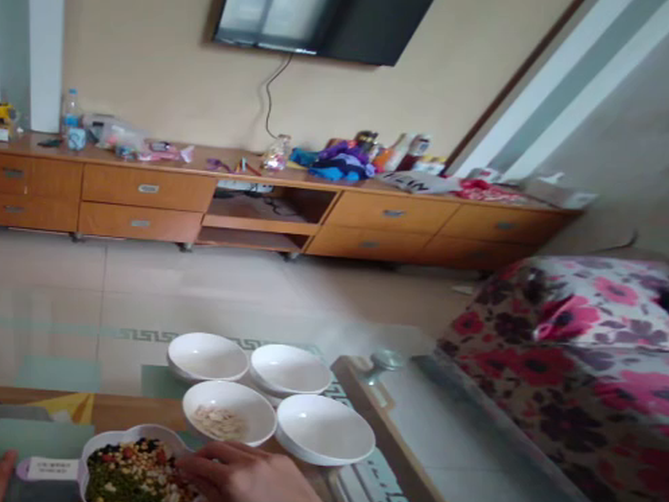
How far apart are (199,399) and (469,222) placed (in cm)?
204.9

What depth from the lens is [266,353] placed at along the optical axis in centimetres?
63.6

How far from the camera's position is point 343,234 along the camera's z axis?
84.18 inches

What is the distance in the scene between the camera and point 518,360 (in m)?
1.36

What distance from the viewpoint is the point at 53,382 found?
0.50 metres

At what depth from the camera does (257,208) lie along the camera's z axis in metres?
2.25

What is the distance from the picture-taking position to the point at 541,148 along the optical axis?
2.82m

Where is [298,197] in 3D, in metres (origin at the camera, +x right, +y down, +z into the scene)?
(-0.190, -0.372, 2.475)

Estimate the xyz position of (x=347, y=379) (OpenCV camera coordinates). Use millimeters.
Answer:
(36, 328, 882)

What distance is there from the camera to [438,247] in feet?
8.01

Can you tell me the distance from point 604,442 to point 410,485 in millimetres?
620

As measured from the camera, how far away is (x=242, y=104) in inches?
82.85

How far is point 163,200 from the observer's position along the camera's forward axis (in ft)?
5.48

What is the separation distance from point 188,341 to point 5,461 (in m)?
0.34

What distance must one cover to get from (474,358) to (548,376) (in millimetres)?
222

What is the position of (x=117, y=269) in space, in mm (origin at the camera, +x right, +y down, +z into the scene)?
(-890, 68, 1721)

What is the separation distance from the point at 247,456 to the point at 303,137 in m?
2.21
